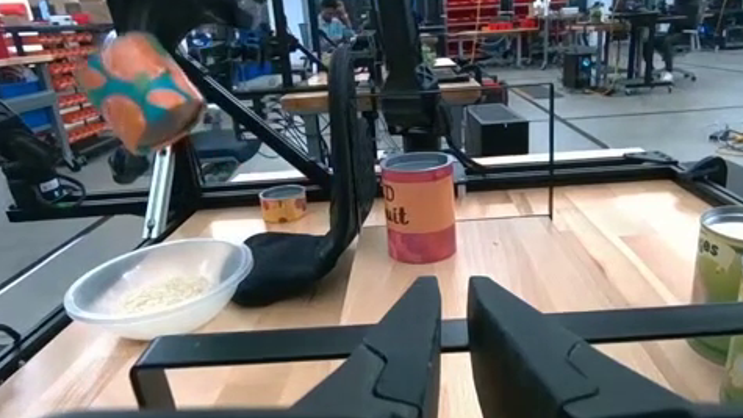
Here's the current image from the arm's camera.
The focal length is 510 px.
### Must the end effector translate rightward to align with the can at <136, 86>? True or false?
False

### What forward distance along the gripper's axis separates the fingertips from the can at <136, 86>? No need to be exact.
29 cm

